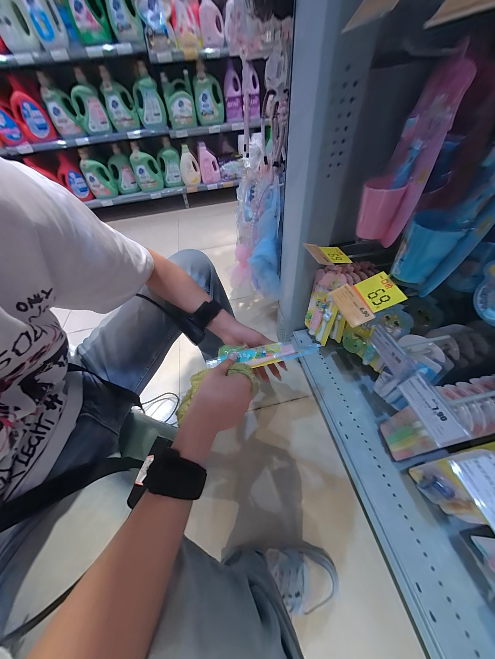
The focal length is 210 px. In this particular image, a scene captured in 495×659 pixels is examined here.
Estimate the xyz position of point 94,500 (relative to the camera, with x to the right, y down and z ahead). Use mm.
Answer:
(-193, 216, 265)

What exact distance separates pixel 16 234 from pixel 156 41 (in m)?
1.968

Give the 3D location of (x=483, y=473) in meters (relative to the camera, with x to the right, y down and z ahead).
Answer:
(0.234, 0.142, 0.207)

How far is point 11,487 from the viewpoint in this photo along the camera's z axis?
240 millimetres

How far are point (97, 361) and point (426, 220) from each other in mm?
584

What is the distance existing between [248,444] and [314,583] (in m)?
0.314

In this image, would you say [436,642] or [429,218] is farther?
[436,642]

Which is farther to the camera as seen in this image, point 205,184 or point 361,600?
point 205,184

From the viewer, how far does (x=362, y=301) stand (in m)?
0.361

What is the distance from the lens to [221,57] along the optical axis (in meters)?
1.322

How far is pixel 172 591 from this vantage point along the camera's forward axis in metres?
0.176

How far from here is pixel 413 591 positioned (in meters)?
0.350

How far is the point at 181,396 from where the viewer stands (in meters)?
0.791

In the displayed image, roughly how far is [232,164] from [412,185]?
2004mm

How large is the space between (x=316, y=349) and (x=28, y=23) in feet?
7.607

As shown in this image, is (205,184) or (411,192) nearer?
(411,192)

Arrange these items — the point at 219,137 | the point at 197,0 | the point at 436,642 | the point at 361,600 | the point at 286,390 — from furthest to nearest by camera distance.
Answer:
1. the point at 219,137
2. the point at 197,0
3. the point at 286,390
4. the point at 361,600
5. the point at 436,642

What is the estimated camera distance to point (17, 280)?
0.173 meters

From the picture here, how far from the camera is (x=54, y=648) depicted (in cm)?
13.2

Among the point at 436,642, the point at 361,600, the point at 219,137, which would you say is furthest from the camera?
the point at 219,137

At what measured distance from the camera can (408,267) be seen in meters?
0.316

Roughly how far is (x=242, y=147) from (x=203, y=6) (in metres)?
0.685

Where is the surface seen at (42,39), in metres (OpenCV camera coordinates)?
(-1.175, -1.666, 1.201)
